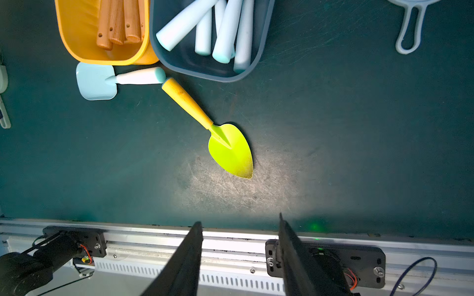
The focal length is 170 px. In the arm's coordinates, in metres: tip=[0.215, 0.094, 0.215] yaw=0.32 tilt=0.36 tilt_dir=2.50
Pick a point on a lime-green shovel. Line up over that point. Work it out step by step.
Lime-green shovel: pixel (229, 149)
Where the gripper would land: (265, 150)
Error right in the picture ≈ -0.065 m
Error up in the picture ≈ -0.001 m
Picture right, in the arm's axes = (cos(yaw), sin(yaw)) = (cos(0.32), sin(0.32)) = (0.949, 0.315)
Picture up, in the arm's axes = (-sin(yaw), cos(yaw)) = (-0.315, 0.949)
Move = error right × picture right + error up × picture up = -0.065 × (0.949, 0.315) + (-0.001) × (-0.315, 0.949) = (-0.061, -0.021) m
Goal = tip + move = (0.215, 0.094) + (-0.061, -0.021) = (0.154, 0.073) m
Distance to move = √((-0.061)² + (-0.021)²) = 0.065 m
Lined up to begin with (within 0.02 m)? 0.065 ≥ 0.02, so no
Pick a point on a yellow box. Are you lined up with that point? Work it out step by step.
Yellow box: pixel (76, 12)
Where the gripper would land: (265, 150)
Error right in the picture ≈ -0.313 m
Error up in the picture ≈ 0.213 m
Picture right, in the arm's axes = (cos(yaw), sin(yaw)) = (cos(0.32), sin(0.32)) = (0.949, 0.315)
Picture up, in the arm's axes = (-sin(yaw), cos(yaw)) = (-0.315, 0.949)
Move = error right × picture right + error up × picture up = -0.313 × (0.949, 0.315) + 0.213 × (-0.315, 0.949) = (-0.364, 0.104) m
Goal = tip + move = (0.215, 0.094) + (-0.364, 0.104) = (-0.149, 0.198) m
Distance to move = √((-0.364)² + 0.104²) = 0.379 m
Lined up (within 0.02 m)? 0.379 ≥ 0.02, so no
